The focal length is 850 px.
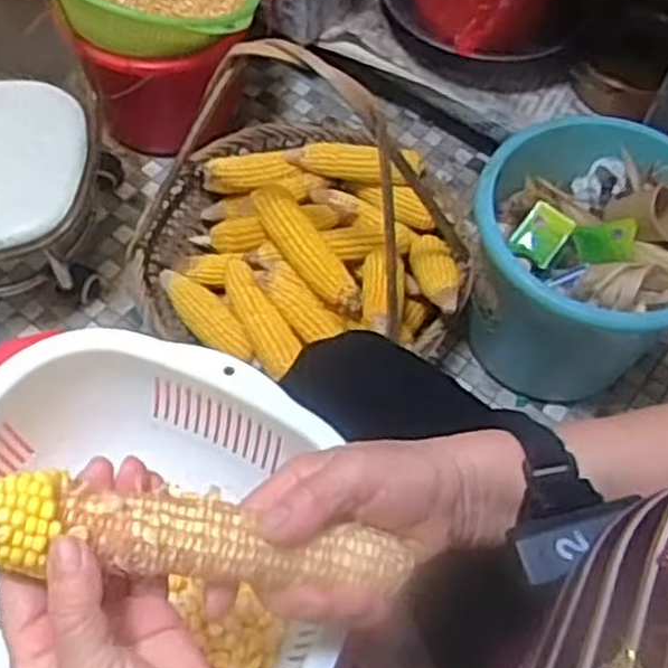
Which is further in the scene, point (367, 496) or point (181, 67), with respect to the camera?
point (181, 67)

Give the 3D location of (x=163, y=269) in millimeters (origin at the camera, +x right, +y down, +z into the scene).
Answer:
(-230, -88, 1145)

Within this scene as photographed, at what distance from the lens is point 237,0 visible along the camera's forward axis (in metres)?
1.140

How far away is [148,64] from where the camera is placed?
1100 mm

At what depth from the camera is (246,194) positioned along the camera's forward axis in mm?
1173

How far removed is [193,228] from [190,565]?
88.1cm

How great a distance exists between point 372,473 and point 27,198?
76.6cm

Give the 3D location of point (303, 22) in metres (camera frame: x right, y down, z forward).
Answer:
(-0.046, -0.471, 1.272)

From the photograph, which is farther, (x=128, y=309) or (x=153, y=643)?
(x=128, y=309)

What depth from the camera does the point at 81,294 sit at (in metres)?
1.153

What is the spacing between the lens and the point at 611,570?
13.98 inches

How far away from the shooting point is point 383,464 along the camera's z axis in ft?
1.347

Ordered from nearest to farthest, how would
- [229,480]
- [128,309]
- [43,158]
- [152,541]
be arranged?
[152,541] < [229,480] < [43,158] < [128,309]

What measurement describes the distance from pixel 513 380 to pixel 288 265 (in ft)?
1.071

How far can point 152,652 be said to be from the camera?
1.219 ft

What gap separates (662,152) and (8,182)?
2.595ft

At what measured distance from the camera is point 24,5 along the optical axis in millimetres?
1144

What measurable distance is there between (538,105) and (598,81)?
11.7 cm

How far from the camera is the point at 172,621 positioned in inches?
15.28

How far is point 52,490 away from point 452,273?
73.5 cm

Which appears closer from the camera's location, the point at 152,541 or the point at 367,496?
the point at 152,541

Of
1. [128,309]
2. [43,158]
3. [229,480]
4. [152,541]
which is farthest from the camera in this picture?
[128,309]

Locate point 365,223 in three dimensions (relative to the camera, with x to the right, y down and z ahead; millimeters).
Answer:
(41, -146, 1116)
